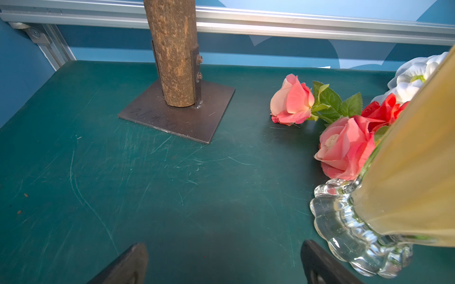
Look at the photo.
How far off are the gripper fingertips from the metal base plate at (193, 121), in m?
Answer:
I'd put it at 0.168 m.
